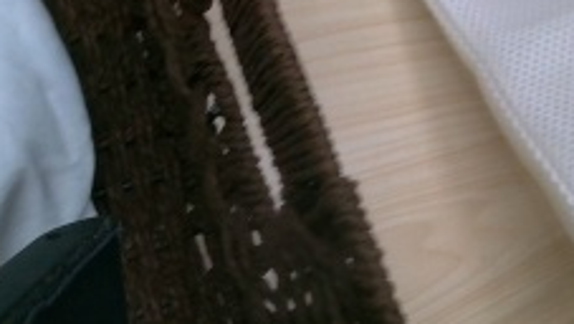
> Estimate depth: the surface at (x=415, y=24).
31 cm.
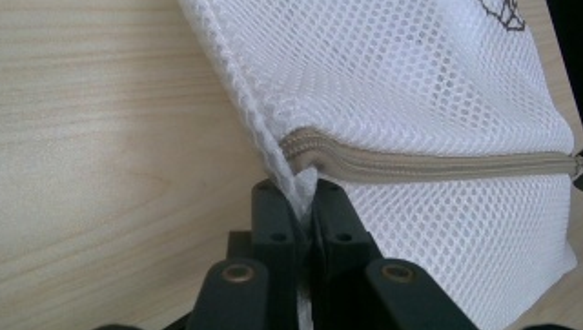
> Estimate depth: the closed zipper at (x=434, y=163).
19 cm.
